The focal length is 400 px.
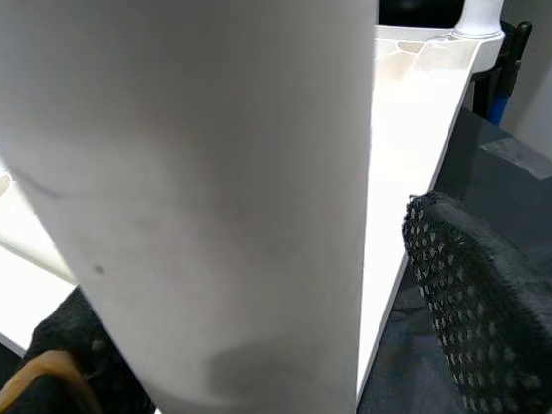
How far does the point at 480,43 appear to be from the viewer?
0.35 m

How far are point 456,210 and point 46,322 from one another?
7.8 cm

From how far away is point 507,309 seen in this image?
6.3 centimetres

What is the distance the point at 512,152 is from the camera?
28.6cm

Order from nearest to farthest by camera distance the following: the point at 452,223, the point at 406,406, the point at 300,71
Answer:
the point at 300,71 → the point at 452,223 → the point at 406,406

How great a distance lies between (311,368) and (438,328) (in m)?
0.03

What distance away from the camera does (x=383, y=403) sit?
0.15 metres

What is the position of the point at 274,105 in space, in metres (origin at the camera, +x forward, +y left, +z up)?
(0.043, 0.000, 0.011)

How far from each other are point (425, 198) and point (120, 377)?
7.1 cm

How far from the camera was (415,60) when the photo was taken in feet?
1.16

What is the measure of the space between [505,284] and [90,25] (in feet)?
0.22

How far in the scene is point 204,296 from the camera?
0.173ft

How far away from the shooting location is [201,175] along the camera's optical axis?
46mm

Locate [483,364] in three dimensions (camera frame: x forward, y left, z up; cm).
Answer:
(6.7, -3.4, -2.6)

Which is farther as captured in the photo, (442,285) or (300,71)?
(442,285)

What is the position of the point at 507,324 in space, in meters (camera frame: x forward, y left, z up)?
(0.062, -0.035, -0.018)

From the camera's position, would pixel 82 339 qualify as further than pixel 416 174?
No

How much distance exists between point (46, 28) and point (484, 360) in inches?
2.98

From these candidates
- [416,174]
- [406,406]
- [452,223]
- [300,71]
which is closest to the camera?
[300,71]

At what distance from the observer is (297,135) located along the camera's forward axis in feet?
0.15

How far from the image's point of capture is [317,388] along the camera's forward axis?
65 millimetres

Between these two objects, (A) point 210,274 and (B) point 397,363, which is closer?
(A) point 210,274

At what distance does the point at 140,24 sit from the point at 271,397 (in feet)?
0.18
